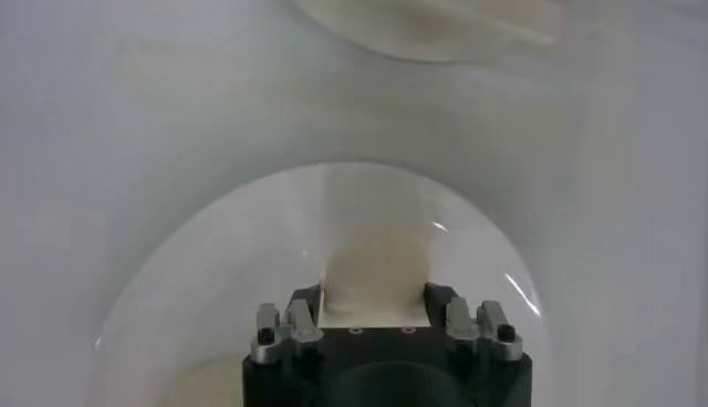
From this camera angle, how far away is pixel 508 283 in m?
0.269

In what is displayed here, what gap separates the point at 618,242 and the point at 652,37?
19.2 cm

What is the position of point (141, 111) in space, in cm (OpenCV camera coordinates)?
(-13.8, -6.3, 23.0)

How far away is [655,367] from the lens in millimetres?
330

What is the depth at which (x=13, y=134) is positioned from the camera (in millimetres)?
214

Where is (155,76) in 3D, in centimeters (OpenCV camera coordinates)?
(-13.0, -8.6, 23.3)

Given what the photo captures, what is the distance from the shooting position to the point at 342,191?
0.239 metres

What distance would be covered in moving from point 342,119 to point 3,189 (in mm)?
210

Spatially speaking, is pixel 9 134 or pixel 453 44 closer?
pixel 9 134

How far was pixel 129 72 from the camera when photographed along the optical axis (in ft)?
0.752

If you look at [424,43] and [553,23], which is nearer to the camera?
[424,43]

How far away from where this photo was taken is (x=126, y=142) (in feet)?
0.749

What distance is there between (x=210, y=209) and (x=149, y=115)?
7.8 centimetres

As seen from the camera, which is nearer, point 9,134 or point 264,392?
point 264,392

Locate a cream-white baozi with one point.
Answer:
(375,272)

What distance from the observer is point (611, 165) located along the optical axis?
0.319 meters

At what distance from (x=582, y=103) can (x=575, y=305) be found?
0.174 m

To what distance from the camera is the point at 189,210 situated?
0.237 metres
